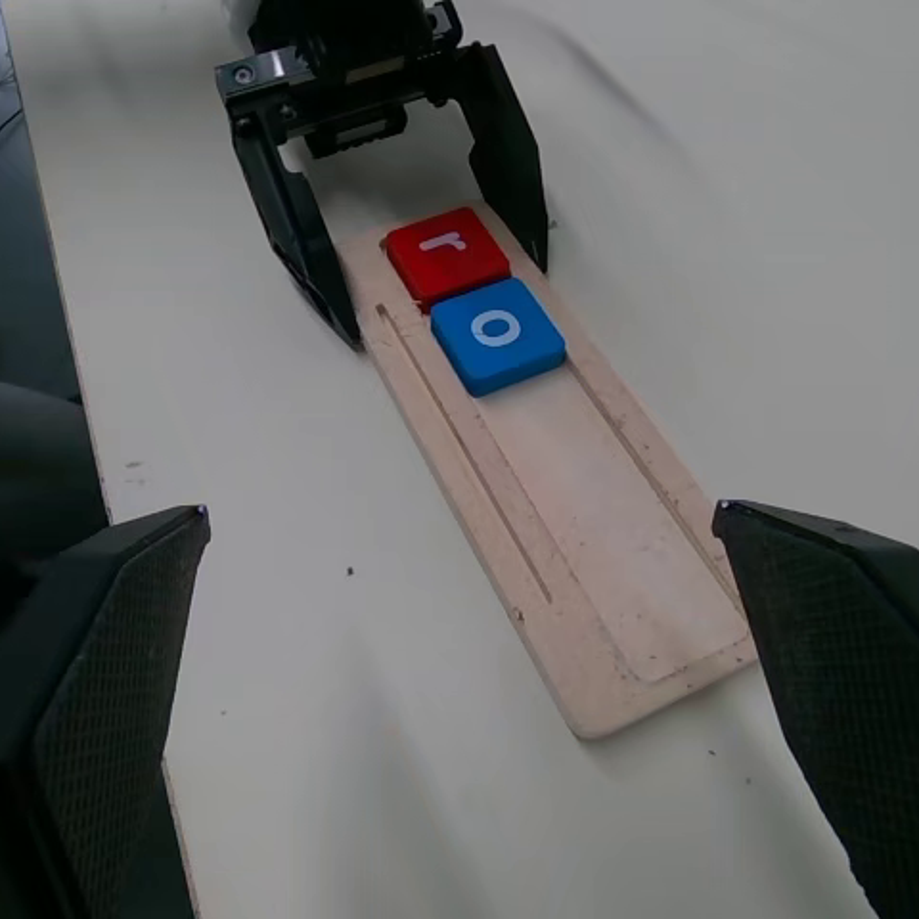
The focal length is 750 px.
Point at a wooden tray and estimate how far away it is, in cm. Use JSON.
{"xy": [581, 512], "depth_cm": 20.3}
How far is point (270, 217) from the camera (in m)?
0.233
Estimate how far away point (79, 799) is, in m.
0.063
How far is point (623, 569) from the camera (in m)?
0.193
